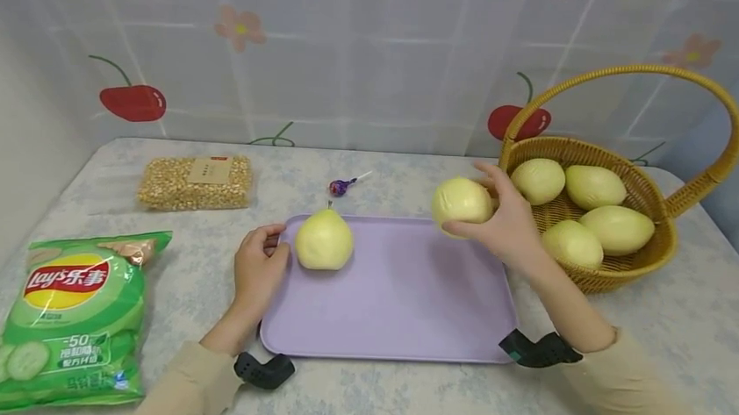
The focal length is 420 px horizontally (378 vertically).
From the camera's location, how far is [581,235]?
20.93 inches

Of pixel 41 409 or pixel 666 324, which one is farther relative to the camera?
pixel 666 324

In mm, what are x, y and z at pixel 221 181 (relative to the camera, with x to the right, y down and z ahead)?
(-219, -44, 611)

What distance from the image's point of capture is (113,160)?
0.68 metres

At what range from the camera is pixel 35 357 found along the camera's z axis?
0.41 m

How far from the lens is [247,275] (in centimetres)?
49.5

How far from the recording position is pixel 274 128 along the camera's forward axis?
69.3cm

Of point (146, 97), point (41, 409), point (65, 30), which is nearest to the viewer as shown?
point (41, 409)

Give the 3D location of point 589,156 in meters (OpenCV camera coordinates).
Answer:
(0.337, -0.089, 0.648)

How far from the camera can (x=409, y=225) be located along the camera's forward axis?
2.018ft

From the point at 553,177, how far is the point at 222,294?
486 millimetres

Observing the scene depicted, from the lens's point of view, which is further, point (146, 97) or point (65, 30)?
point (146, 97)

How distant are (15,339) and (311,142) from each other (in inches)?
18.82

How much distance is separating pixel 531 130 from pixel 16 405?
73.9cm

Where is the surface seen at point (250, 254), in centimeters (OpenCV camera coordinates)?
(-14.6, 6.3, 51.6)

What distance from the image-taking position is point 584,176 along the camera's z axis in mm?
628

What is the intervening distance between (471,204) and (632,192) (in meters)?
0.32

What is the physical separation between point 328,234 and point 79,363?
284mm

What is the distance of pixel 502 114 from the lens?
657 mm

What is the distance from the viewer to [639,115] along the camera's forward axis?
647 mm

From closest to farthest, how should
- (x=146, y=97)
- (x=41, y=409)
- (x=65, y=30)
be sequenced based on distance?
(x=41, y=409) → (x=65, y=30) → (x=146, y=97)

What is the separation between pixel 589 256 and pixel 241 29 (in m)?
0.55

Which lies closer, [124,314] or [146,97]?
[124,314]
